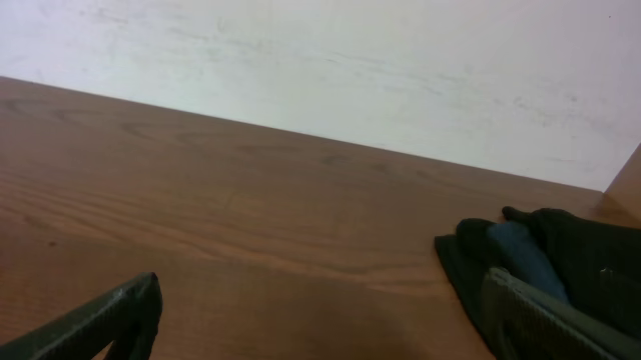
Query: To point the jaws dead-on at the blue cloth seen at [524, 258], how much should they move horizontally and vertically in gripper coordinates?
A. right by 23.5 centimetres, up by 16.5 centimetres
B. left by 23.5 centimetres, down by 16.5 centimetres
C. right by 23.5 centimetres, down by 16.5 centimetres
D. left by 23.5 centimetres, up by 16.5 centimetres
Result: C
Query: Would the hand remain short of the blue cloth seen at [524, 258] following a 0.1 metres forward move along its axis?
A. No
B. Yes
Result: B
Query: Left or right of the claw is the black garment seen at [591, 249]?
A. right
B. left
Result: A
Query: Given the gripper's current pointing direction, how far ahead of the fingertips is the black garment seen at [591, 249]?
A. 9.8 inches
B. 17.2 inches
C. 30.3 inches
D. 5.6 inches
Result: A
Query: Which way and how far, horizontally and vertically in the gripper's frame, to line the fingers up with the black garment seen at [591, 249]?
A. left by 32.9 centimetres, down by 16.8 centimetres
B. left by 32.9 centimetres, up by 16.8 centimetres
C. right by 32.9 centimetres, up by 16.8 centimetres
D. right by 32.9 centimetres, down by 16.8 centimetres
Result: D
